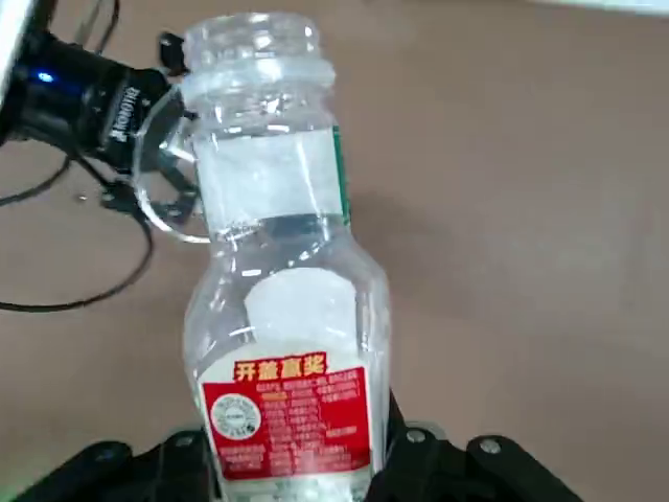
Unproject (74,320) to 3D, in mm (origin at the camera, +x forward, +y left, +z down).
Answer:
(660, 429, 111)

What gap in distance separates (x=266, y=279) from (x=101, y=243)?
2.182 ft

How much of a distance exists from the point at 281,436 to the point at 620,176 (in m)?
0.651

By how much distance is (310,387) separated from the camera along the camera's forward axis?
0.100 m

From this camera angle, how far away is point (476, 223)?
0.595m

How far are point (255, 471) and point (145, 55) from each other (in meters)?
0.735

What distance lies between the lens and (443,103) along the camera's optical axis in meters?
0.605

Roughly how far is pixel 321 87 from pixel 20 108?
275 millimetres

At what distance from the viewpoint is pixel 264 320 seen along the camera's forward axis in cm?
10.0

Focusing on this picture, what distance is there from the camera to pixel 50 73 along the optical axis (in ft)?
0.884

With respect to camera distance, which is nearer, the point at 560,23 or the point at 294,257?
the point at 294,257

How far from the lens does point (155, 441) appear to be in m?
0.637

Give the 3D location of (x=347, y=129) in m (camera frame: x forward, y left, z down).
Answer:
(0.619, -0.018, -0.189)

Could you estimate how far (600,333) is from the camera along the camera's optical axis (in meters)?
0.570

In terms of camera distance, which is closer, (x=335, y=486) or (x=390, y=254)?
(x=335, y=486)

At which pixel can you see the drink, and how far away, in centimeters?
[281, 314], 10.0 centimeters

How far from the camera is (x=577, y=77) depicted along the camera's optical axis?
58.5 cm

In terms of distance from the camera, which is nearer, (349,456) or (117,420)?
(349,456)
